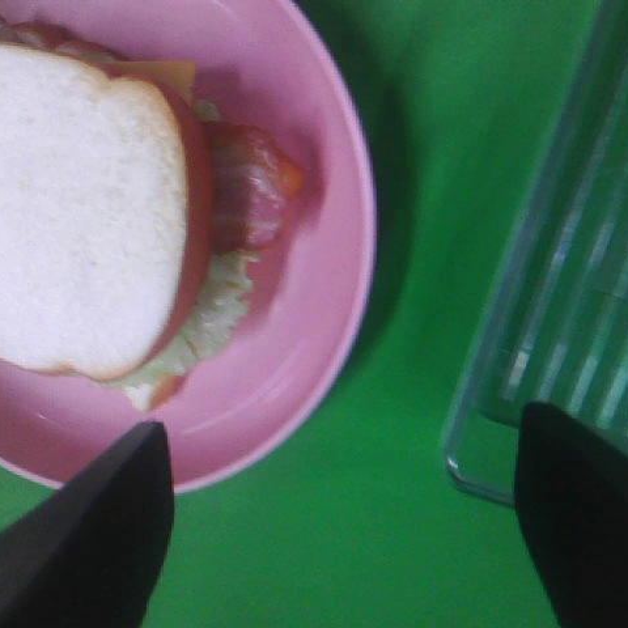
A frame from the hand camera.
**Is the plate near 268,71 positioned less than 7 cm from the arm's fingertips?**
nope

